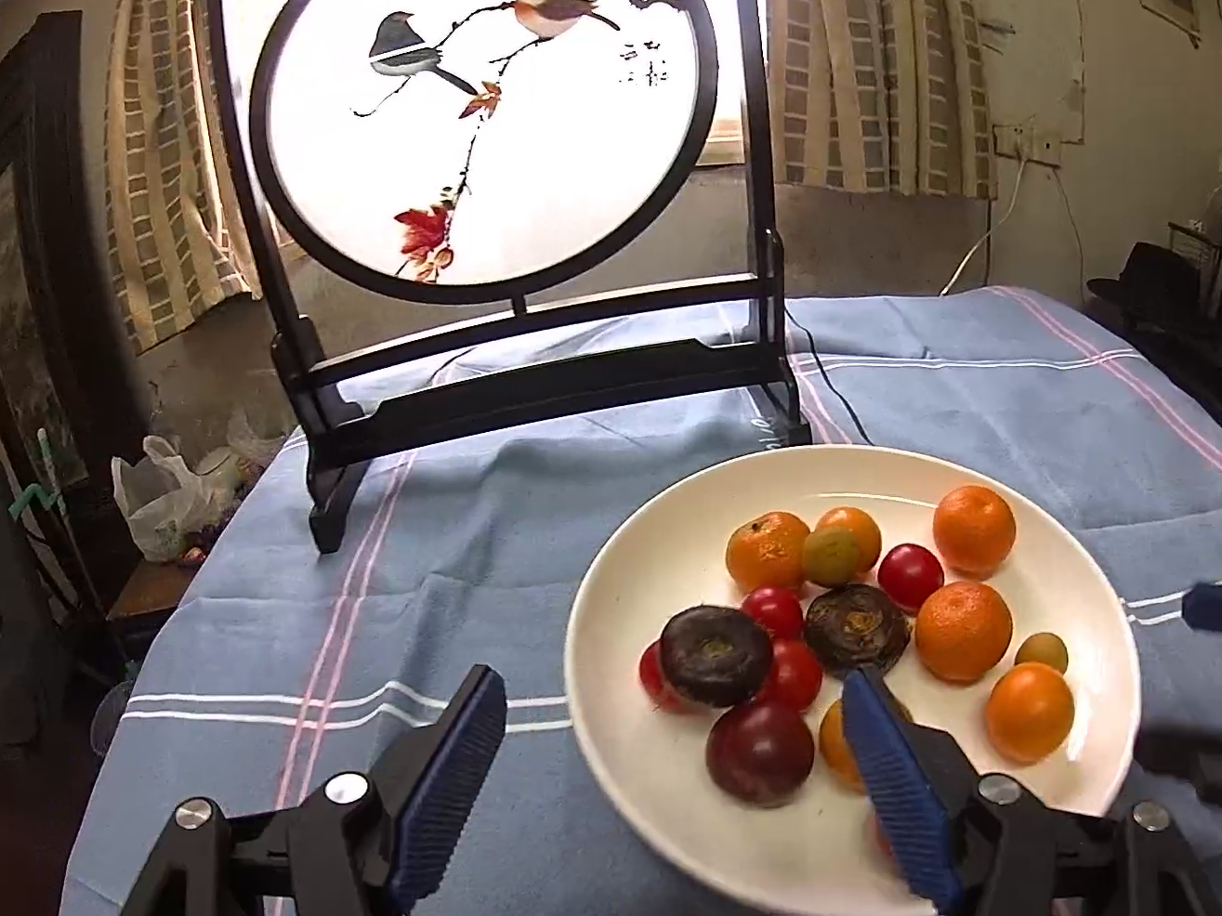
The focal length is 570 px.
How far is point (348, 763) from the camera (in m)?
0.221
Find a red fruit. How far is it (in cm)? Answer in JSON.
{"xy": [775, 608], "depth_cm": 23.7}
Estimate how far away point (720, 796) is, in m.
0.198
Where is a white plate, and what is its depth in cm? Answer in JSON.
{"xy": [807, 860], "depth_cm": 17.5}
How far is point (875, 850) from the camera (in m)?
0.174
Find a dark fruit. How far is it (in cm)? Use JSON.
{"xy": [760, 747], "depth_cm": 18.0}
